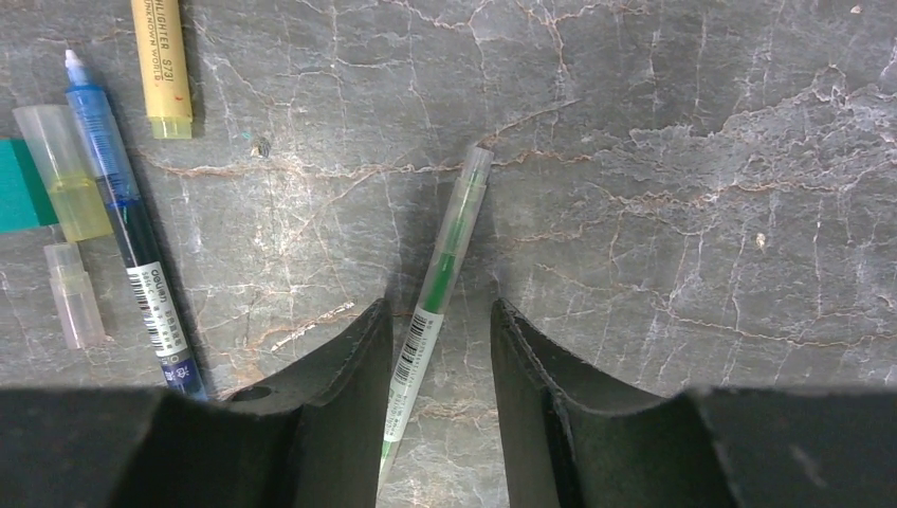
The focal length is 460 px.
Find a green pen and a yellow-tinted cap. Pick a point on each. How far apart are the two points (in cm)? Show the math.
Green pen: at (450, 249), depth ≈ 14.9 cm
Yellow-tinted cap: at (63, 175), depth ≈ 13.0 cm
Offset across the image ≈ 11.3 cm
Depth offset = 14.9 - 13.0 = 1.9 cm
Total distance = √(offset across the image² + depth offset²) = √(11.3² + 1.9²) = 11.5 cm
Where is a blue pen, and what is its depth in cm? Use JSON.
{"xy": [116, 201], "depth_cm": 13.4}
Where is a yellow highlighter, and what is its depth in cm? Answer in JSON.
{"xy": [161, 64], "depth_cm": 12.4}
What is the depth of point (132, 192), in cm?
13.6
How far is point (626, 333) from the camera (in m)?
0.16
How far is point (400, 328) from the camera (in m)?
0.15
